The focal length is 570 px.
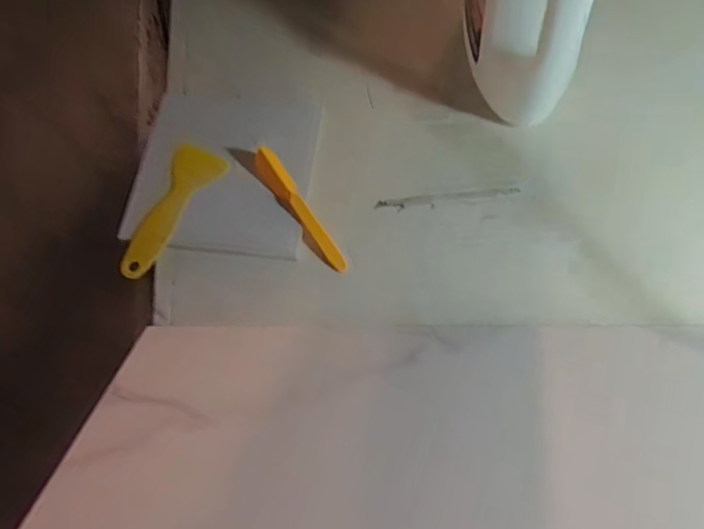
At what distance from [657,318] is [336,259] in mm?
249

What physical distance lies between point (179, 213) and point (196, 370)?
0.476 ft

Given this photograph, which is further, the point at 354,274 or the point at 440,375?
the point at 354,274

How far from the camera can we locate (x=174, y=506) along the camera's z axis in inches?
12.93

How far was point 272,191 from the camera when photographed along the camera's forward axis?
479 millimetres

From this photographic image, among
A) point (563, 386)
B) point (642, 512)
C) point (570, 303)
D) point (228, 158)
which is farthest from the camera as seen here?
point (228, 158)

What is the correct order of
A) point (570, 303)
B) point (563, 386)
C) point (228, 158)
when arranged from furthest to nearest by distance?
point (228, 158), point (570, 303), point (563, 386)

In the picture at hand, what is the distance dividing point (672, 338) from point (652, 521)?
0.132 metres

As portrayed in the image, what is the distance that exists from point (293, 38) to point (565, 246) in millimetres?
326

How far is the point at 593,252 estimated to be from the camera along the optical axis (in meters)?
0.454

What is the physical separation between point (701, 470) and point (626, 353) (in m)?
0.085

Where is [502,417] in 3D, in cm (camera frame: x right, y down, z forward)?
(9.9, 10.1, 37.4)

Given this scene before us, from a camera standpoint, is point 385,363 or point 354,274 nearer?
point 385,363

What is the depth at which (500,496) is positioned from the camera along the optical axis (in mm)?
352

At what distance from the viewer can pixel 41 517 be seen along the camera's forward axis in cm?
29.0

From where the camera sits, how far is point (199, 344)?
41.3 centimetres

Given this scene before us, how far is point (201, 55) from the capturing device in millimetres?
541

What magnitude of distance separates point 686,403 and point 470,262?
0.578 ft

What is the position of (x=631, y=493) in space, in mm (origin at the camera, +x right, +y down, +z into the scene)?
(169, 138, 342)

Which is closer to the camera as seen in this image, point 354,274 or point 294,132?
point 354,274

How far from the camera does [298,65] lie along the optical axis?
54.1 cm

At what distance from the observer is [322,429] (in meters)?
0.365

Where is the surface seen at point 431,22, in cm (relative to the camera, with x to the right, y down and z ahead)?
(7.9, -24.2, 56.8)
